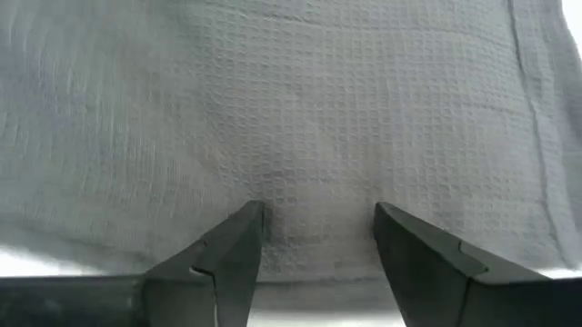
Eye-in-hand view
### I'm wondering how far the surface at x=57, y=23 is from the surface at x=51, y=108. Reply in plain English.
Roughly 3.3 cm in a straight line.

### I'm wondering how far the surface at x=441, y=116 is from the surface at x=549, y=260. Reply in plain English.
Roughly 7.5 cm in a straight line.

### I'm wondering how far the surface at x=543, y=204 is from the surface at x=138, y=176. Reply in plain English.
Roughly 16.7 cm in a straight line.

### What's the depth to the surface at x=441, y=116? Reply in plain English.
About 12.4 cm from the camera.

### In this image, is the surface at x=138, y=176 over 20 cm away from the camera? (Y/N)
N

